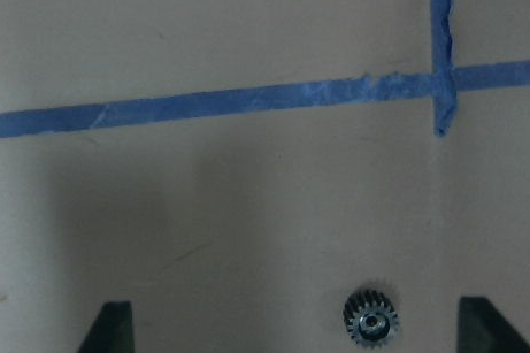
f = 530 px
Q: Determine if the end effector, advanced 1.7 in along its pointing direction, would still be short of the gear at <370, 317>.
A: Yep
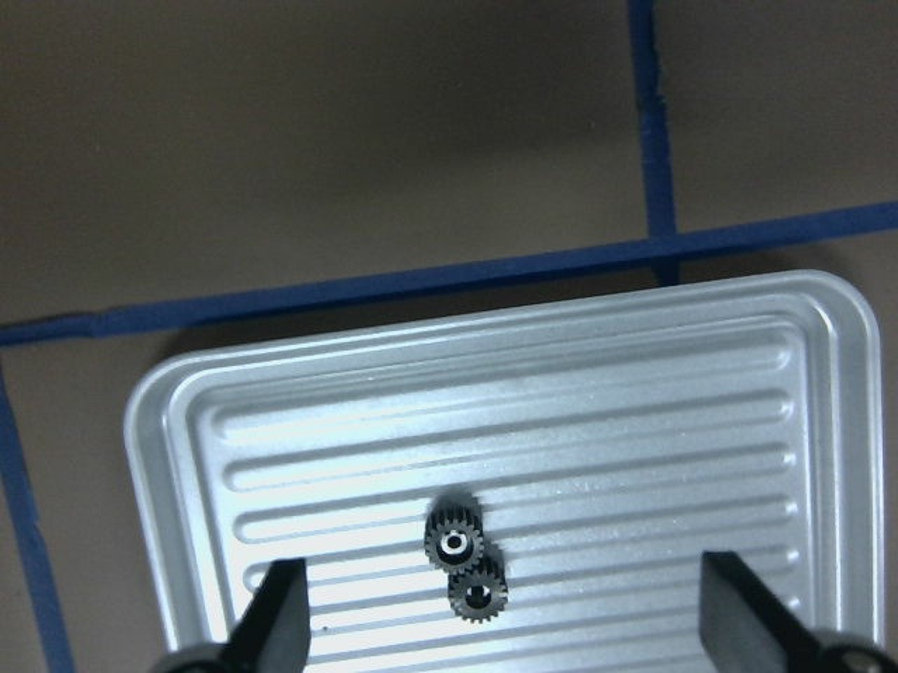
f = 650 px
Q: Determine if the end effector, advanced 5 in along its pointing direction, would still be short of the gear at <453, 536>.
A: Nope
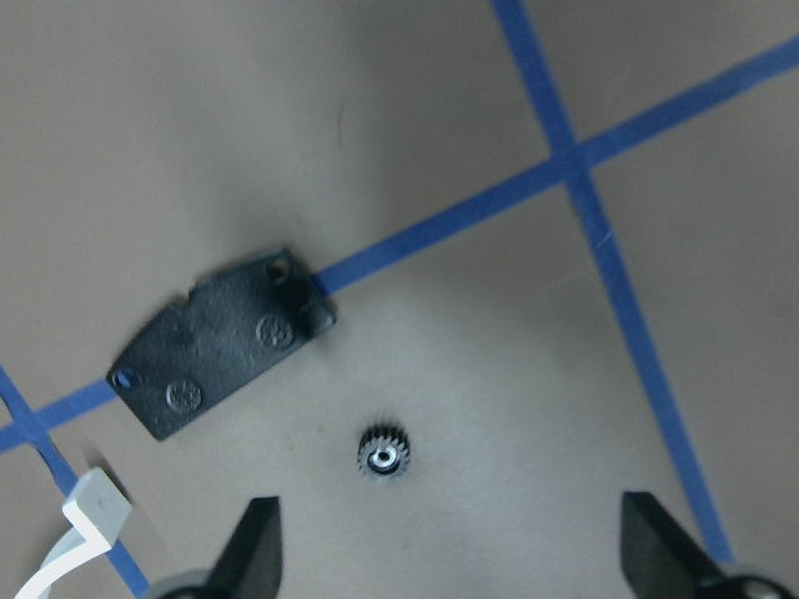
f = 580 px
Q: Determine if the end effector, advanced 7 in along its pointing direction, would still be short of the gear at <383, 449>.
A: Nope
